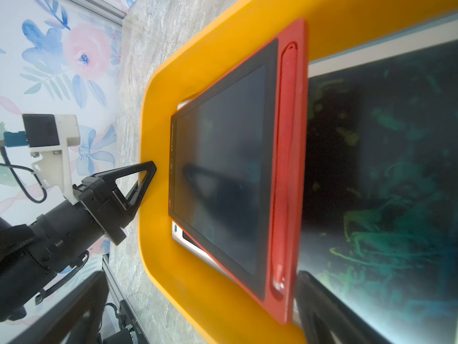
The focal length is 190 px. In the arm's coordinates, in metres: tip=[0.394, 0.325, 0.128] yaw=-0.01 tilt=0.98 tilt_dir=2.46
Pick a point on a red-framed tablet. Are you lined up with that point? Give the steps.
Red-framed tablet: at (238, 132)
Where the gripper would land if lowered vertically: (261, 259)
Gap right in the picture ≈ -0.025 m
Gap up in the picture ≈ 0.086 m
Picture right, in the arm's axes = (cos(yaw), sin(yaw)) = (cos(-0.01), sin(-0.01)) = (1.000, -0.010)
Picture up, in the arm's axes = (-sin(yaw), cos(yaw)) = (0.010, 1.000)
Move = gap right * picture right + gap up * picture up = -0.025 * (1.000, -0.010) + 0.086 * (0.010, 1.000) = (-0.024, 0.086) m
New position = tip + move = (0.394, 0.325) + (-0.024, 0.086) = (0.370, 0.411) m
Distance to move = sqrt((-0.024)^2 + 0.086^2) = 0.089 m
Lined up (within 0.02 m)? 0.089 >= 0.02, so no
